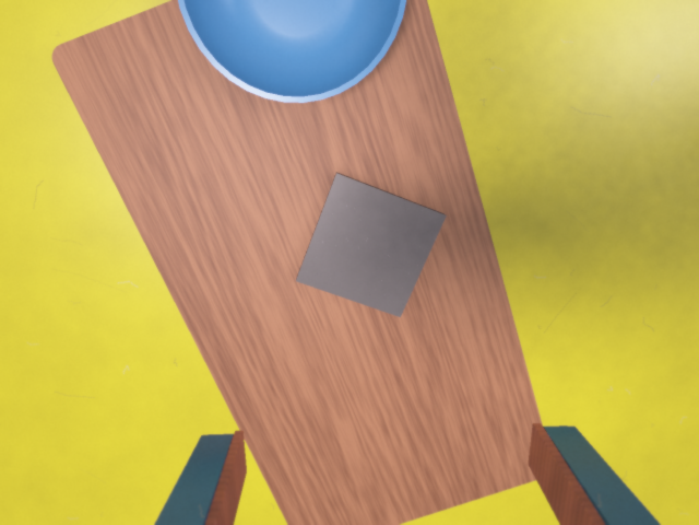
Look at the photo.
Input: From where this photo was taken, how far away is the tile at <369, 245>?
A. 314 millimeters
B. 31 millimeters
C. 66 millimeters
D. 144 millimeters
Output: A
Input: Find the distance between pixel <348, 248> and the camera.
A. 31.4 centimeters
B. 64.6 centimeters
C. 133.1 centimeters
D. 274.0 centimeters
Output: A
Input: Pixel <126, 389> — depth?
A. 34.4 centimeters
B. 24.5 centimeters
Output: A
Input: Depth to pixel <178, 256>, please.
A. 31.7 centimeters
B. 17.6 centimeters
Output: A
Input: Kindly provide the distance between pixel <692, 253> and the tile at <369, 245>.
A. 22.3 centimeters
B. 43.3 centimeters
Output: A
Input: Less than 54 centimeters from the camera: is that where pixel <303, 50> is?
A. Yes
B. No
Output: A
